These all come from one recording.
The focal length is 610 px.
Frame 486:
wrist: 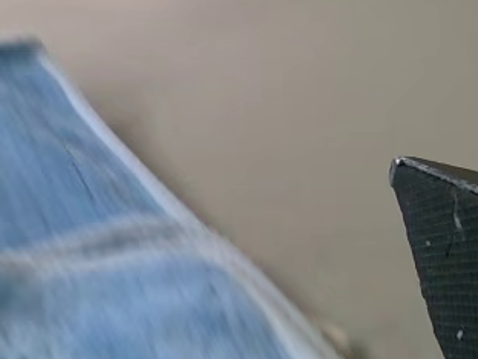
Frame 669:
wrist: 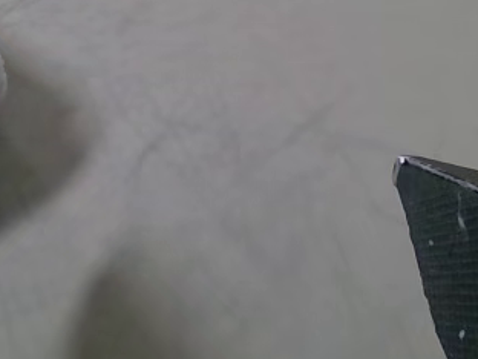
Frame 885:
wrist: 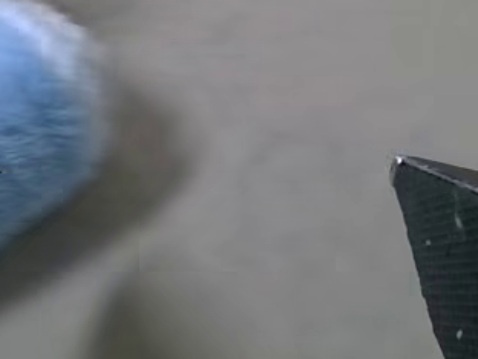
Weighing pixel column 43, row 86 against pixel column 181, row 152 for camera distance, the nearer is pixel column 43, row 86.
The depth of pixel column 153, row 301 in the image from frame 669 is 4.2 inches.
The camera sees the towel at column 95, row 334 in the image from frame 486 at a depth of 7.9 inches.
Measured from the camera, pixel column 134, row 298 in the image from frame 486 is 8.3 inches away.
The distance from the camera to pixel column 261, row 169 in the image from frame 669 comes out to 5.0 inches.
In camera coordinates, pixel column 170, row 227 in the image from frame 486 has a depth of 9.4 inches.
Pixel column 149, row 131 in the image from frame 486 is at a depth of 13.5 inches.
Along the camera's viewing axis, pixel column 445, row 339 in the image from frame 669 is 3.5 inches out.
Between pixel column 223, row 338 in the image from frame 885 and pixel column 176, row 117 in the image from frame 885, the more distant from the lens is pixel column 176, row 117 in the image from frame 885.
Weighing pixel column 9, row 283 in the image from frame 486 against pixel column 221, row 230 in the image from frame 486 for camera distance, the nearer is pixel column 9, row 283 in the image from frame 486.
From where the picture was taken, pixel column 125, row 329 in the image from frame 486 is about 7.9 inches away.
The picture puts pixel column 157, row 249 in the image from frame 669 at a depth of 4.5 inches.
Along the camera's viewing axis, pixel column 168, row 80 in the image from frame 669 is 5.5 inches out.
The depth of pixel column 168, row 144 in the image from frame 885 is 5.1 inches.
